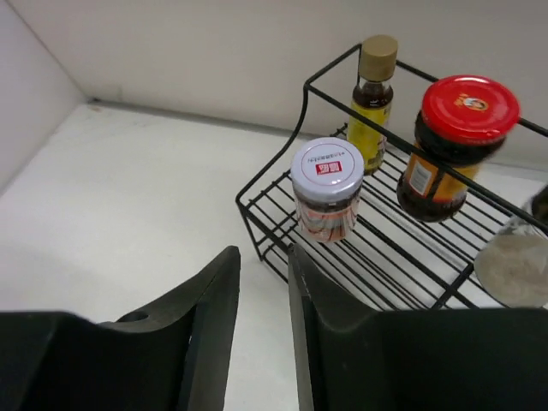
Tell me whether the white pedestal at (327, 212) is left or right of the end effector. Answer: not in the image
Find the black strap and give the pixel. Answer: not in the image
Where in the image do you see the white-capped jar, and how far from the camera (in cm)? Answer: (325, 183), 27.5 centimeters
